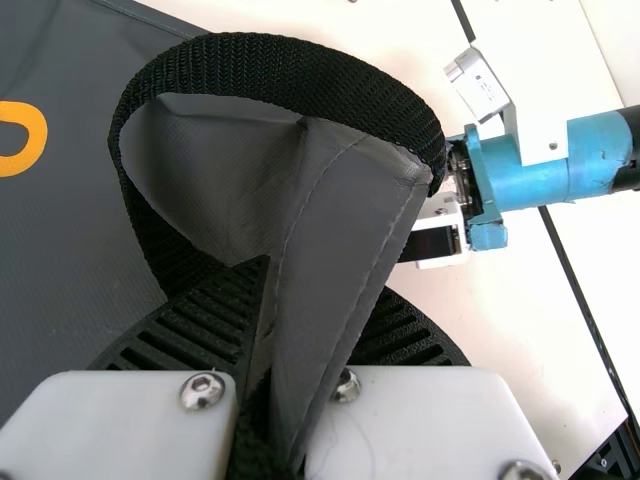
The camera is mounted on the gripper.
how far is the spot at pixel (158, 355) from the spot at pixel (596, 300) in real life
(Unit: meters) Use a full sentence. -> The distance of the spot at pixel (596, 300) from the spot at pixel (158, 355) is about 0.547 meters.
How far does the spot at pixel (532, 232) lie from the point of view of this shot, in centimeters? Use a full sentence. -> In camera coordinates, the spot at pixel (532, 232) has a depth of 46.1 centimeters.
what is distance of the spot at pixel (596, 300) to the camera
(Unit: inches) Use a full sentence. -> Looking through the camera, the spot at pixel (596, 300) is about 18.8 inches away.
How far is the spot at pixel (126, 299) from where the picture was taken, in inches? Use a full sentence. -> The distance between the lens and the spot at pixel (126, 299) is 10.2 inches.
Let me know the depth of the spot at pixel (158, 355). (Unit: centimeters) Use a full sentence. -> In camera coordinates, the spot at pixel (158, 355) has a depth of 8.2 centimeters.
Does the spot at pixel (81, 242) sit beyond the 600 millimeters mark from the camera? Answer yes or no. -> No
